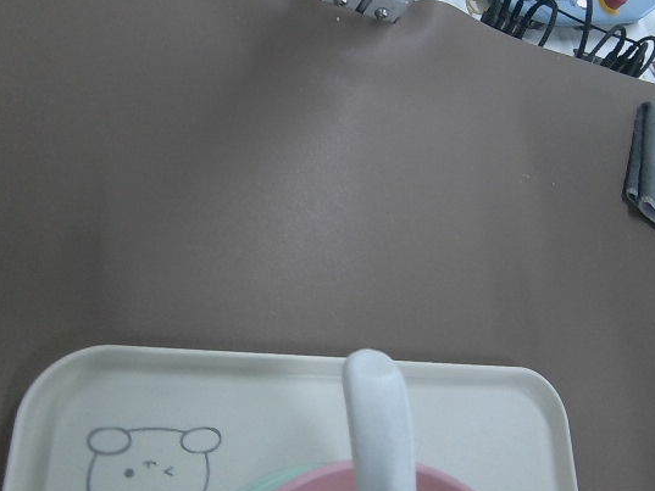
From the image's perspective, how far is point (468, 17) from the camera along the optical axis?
1.532 ft

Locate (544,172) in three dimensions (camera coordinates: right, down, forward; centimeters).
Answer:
(17.1, -5.8, 44.2)

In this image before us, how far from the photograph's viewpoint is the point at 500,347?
1.208 ft

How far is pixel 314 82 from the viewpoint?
379mm

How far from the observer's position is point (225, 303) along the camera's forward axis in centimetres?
30.5

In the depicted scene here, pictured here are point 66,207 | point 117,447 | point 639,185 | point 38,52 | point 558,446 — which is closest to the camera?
point 117,447

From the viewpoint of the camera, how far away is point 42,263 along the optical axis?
10.87 inches

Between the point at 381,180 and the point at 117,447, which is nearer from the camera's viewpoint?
the point at 117,447

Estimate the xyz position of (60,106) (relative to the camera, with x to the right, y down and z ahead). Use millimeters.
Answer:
(-141, -74, 305)

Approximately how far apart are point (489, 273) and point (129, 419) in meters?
0.24

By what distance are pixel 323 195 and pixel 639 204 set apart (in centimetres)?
28.5

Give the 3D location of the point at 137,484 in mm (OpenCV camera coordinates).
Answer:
(-86, 108, 259)

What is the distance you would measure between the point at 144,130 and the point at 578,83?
14.97 inches

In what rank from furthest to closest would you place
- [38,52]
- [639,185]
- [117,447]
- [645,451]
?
[639,185] → [645,451] → [38,52] → [117,447]

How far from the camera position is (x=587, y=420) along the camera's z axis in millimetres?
377

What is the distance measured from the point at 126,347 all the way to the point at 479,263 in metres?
0.23

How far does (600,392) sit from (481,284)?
0.383 ft

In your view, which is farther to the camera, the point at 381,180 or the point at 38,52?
the point at 381,180

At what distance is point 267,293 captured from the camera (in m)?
0.32

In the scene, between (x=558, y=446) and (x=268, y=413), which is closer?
(x=268, y=413)

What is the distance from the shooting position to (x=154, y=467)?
264 mm

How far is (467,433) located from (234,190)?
198 millimetres

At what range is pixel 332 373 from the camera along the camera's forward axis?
31.2cm
